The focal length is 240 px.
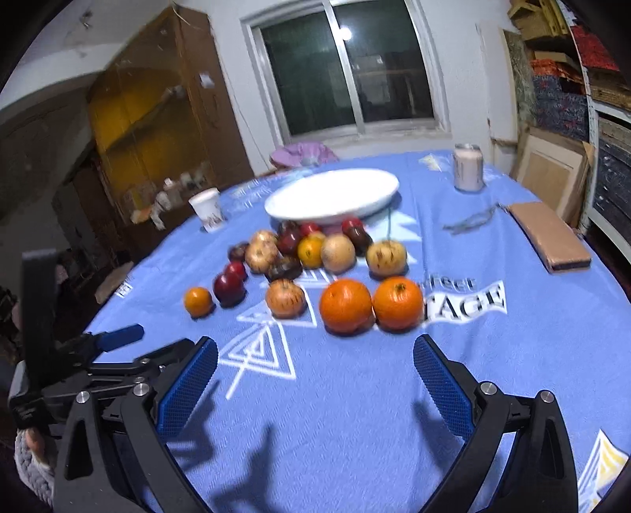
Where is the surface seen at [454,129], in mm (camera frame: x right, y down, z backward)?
(858, -869, -1151)

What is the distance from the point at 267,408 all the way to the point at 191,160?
183.4 cm

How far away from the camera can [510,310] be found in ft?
0.554

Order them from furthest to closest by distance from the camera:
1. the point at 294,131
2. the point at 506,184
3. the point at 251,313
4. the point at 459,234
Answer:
the point at 294,131 > the point at 506,184 > the point at 459,234 > the point at 251,313

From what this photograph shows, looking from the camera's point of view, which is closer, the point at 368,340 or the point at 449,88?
the point at 368,340

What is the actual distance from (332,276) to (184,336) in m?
0.191

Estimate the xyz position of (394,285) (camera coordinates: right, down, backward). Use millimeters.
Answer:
(64, 13, -194)

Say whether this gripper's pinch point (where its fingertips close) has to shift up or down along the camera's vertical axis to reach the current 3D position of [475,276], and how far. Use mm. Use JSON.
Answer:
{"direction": "up", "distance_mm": 29}

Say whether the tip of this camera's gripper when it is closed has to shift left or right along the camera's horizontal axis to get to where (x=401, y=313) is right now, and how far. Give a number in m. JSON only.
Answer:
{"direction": "right", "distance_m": 0.066}

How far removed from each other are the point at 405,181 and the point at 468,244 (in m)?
0.283

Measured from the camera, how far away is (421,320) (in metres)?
0.196

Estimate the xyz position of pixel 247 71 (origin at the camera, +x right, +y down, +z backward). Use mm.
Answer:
(-467, -1318, -1168)

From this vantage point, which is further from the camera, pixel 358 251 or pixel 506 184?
pixel 506 184

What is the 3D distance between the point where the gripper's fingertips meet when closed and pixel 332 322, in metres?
0.073

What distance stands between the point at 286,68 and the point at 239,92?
371mm

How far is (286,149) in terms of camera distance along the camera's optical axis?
127.8cm

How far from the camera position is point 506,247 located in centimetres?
23.9

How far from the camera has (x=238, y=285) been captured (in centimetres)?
27.8

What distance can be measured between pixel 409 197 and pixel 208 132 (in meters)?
1.265

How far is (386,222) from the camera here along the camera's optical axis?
0.363m

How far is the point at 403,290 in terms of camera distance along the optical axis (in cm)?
18.7

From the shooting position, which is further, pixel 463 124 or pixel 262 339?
pixel 463 124

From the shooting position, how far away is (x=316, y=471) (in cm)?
11.5

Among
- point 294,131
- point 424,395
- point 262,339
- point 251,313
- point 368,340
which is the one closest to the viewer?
point 424,395

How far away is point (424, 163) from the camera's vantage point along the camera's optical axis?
1.883 ft

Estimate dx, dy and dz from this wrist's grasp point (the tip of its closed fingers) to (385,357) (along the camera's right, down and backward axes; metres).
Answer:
(0.053, 0.033, -0.048)

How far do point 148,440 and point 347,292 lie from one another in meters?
0.176
